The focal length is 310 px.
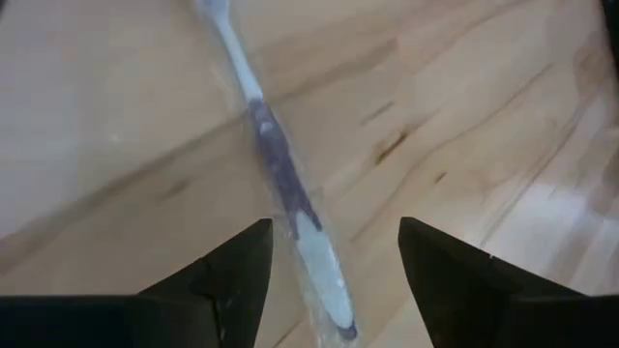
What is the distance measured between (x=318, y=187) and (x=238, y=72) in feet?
0.205

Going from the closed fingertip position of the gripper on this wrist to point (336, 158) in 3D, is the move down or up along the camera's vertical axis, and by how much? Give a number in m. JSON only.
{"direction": "up", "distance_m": 0.028}

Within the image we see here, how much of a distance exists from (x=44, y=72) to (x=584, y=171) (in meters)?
0.420

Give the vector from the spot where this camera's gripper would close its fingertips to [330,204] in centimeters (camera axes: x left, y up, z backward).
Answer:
(0.1, 0.6, -4.4)

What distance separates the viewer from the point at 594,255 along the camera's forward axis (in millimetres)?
319

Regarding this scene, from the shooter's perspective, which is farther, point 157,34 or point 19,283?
point 157,34

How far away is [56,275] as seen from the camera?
0.323 ft

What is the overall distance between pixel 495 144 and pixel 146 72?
230 millimetres

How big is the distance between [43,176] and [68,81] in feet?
0.104

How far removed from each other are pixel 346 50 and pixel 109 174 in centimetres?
12.1

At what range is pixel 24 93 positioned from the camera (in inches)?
3.76

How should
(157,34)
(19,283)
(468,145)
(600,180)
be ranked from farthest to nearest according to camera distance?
(600,180)
(468,145)
(157,34)
(19,283)

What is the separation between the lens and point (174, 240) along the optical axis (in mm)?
117

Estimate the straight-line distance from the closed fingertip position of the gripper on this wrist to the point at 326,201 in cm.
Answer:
4.3

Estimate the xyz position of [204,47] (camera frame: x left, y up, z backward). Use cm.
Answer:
(4.2, 5.1, -12.4)

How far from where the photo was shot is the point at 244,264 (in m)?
0.074

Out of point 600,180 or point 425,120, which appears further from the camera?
point 600,180

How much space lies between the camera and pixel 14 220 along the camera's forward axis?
9.4cm

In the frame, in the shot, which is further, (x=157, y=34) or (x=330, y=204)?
(x=330, y=204)

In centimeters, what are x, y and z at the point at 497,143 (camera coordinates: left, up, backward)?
(-13.9, 2.5, -23.2)

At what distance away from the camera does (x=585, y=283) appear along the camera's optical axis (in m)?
0.306

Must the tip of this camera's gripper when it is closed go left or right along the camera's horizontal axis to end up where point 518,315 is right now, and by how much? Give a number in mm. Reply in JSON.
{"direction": "right", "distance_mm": 27}

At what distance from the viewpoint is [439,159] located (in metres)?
0.197

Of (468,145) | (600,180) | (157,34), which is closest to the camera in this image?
(157,34)

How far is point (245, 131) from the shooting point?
0.132 m

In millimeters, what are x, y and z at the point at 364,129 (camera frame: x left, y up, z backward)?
(-28, 25, -166)
